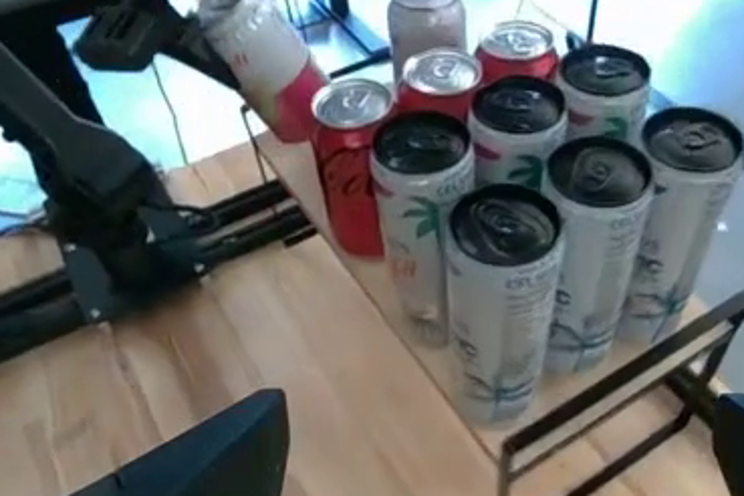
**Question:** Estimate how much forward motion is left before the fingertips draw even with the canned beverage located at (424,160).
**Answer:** approximately 10.0 inches

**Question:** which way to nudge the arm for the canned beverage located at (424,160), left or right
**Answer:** left

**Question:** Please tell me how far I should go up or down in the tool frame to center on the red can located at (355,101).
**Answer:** up by 1.2 inches

